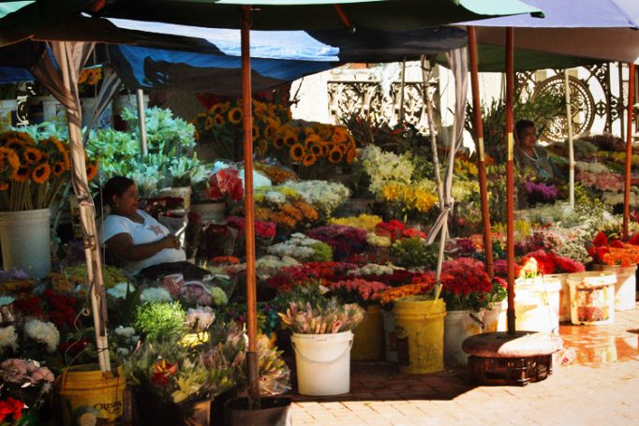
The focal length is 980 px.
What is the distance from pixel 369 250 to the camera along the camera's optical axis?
9.45 meters

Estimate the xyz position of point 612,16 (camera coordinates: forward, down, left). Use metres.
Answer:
(7.16, -1.43, -2.13)

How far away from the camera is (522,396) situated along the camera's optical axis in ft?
21.8

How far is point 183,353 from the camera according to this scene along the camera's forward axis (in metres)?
5.42

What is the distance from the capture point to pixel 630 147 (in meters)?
9.78

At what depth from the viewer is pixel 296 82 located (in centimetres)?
1443

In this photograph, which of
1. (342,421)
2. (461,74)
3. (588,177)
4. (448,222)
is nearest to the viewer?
(342,421)

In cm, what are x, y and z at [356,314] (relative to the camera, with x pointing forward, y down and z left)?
(676, 69, -25)

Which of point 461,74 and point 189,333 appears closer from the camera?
point 189,333

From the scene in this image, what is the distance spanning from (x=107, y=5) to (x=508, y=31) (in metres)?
3.11

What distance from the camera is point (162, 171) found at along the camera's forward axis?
9.73 metres

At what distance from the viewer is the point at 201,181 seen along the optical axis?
9.89 metres

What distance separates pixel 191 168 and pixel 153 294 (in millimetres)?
3521

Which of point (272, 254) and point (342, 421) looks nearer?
point (342, 421)

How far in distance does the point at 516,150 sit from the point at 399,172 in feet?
5.91

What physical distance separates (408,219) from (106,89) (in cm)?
380

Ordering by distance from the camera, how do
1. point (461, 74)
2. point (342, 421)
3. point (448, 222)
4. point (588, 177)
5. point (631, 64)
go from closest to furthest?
point (342, 421), point (461, 74), point (631, 64), point (448, 222), point (588, 177)

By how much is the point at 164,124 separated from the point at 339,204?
6.82 ft

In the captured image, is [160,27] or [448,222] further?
[448,222]

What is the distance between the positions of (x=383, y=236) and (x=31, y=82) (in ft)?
13.8

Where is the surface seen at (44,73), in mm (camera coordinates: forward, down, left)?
(5117, -725, 1429)

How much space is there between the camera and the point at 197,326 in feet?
20.5

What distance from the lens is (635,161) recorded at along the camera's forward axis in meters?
14.1
